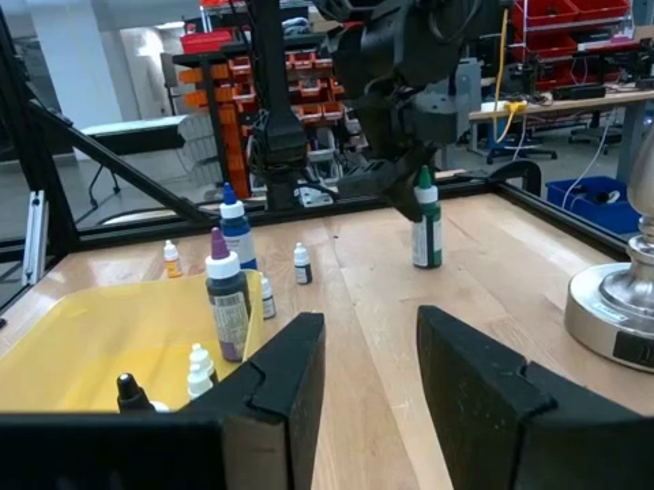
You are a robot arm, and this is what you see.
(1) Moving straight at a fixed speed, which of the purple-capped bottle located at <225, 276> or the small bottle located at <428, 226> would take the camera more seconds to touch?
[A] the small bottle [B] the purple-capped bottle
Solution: A
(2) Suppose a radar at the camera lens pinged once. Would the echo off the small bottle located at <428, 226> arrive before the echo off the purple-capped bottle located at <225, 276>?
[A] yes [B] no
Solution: B
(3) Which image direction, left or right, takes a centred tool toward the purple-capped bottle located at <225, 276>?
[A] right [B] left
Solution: B
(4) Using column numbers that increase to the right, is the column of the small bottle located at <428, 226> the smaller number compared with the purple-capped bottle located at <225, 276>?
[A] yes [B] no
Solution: B
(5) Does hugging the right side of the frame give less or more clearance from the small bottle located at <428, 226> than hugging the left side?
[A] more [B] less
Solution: B
